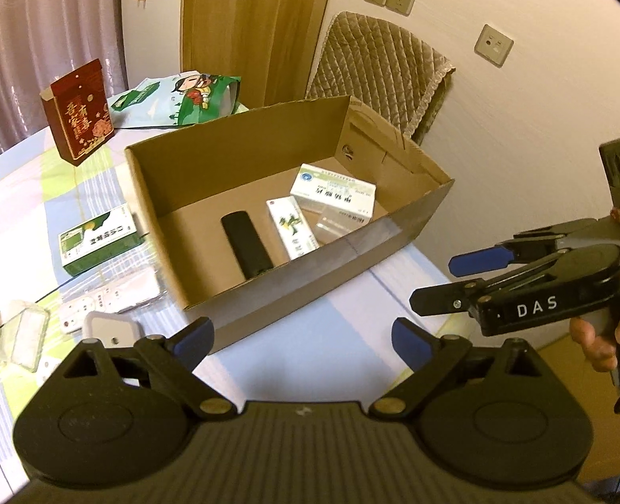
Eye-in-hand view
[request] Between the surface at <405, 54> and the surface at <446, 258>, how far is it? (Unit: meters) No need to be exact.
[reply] 0.66 m
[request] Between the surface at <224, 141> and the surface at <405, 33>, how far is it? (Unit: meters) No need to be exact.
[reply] 0.62 m
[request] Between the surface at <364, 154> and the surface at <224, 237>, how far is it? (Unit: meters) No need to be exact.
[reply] 0.24 m
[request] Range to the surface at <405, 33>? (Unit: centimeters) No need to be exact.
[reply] 60 cm
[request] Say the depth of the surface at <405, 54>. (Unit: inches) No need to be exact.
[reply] 25 in
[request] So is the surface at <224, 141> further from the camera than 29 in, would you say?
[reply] nope
